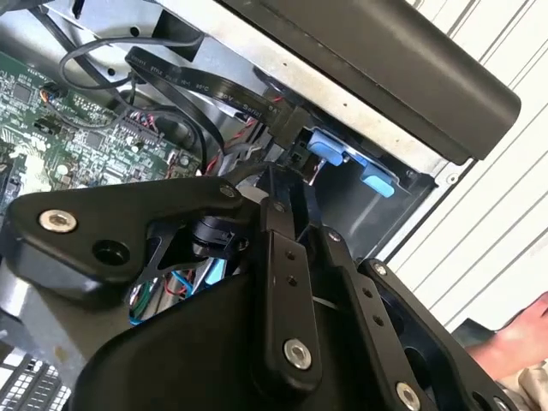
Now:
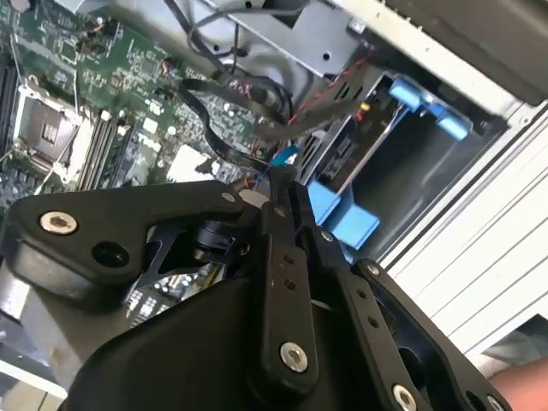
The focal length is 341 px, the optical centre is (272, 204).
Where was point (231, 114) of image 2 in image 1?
[135, 149]
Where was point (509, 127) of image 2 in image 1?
[436, 185]
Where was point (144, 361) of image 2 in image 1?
on the gripper
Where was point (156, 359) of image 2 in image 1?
on the gripper
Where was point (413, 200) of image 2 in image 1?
hidden
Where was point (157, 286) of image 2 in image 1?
hidden
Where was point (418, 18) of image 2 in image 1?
[333, 69]
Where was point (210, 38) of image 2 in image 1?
[102, 60]
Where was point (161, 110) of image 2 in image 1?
[47, 146]
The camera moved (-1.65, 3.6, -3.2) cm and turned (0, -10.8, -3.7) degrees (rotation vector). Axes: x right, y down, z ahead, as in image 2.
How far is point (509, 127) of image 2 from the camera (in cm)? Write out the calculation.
Same point in image 1: (436, 185)
Lens distortion: small
Without the rotation = (436, 185) rotated by (0, 10.8, 3.7) degrees = (525, 197)
Disparity in y = 197 − 127 = 70 px
Pixels from centre = 197 − 204 = -7 px
Depth = (focal length × move down − pixels from centre × move ahead) / disparity = (341 × 3.6 − (-7) × (-3.2)) / 70 = (1227.6 − 22.4) / 70 = 1205.2 / 70 = 17.2 cm
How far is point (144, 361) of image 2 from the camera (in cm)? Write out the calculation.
Same point in image 1: it moves with the camera, so can't triangulate
Depth by eye ≈ 5.9 cm
